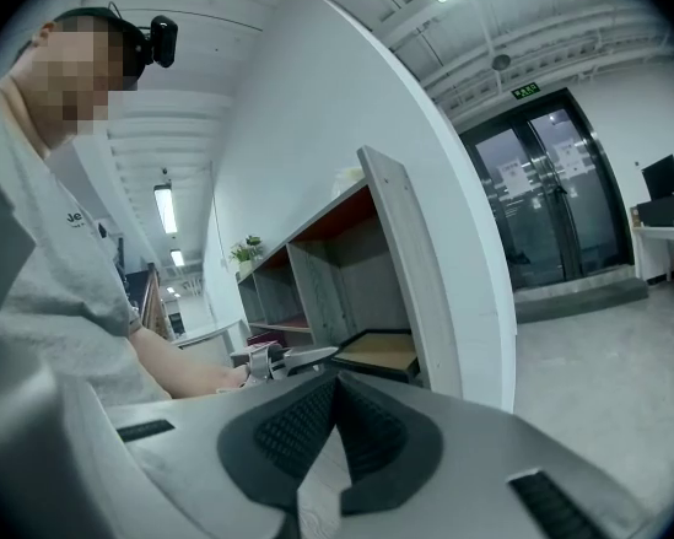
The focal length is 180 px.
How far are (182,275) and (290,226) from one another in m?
5.109

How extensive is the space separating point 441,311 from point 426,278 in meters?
0.064

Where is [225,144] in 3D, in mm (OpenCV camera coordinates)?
(-897, -1005, 1206)

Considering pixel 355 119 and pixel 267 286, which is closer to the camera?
pixel 355 119

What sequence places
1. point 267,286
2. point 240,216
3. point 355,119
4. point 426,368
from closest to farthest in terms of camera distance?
point 426,368
point 355,119
point 267,286
point 240,216

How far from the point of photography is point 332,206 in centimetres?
28.7

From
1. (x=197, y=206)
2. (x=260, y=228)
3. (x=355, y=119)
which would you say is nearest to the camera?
(x=355, y=119)

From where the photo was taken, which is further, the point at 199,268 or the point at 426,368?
the point at 199,268

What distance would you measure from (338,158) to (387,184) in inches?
9.96

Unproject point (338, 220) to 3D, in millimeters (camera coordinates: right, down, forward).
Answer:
(2, -96, 354)

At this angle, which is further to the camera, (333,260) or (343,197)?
(333,260)

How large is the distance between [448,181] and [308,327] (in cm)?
42.0

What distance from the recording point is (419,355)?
0.208 m

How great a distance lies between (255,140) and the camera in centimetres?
76.2

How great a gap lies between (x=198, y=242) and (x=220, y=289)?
2083 mm

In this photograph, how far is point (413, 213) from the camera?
270mm

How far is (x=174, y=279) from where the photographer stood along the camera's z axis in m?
3.948

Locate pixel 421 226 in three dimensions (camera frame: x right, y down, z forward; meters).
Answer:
(0.136, -0.070, 0.279)

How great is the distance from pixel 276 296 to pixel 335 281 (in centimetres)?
30.2

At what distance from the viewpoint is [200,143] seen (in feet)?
4.671

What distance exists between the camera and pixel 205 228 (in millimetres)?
2516

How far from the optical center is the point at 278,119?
60.0 centimetres

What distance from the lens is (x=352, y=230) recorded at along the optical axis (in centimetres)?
42.8
